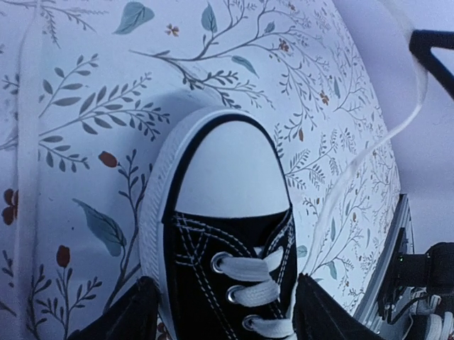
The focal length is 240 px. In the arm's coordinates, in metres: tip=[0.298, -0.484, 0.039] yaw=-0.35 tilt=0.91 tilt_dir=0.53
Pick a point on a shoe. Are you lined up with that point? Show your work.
Shoe: at (218, 248)
Going straight down, the gripper lands at: (225, 288)
Error right in the image: about -0.006 m
Error up in the image: about 0.018 m
Image right, in the arm's axes = (cos(yaw), sin(yaw)) = (cos(-0.35), sin(-0.35)) = (0.939, -0.343)
Image up, in the arm's axes = (-sin(yaw), cos(yaw)) = (0.343, 0.939)
Move = error right * image right + error up * image up = -0.006 * (0.939, -0.343) + 0.018 * (0.343, 0.939) = (0.001, 0.019) m
Target = tip + move = (0.298, -0.484) + (0.001, 0.019) = (0.299, -0.465) m
Distance to move = sqrt(0.001^2 + 0.019^2) = 0.019 m
Lined up (within 0.02 m)? 0.019 < 0.02, so yes
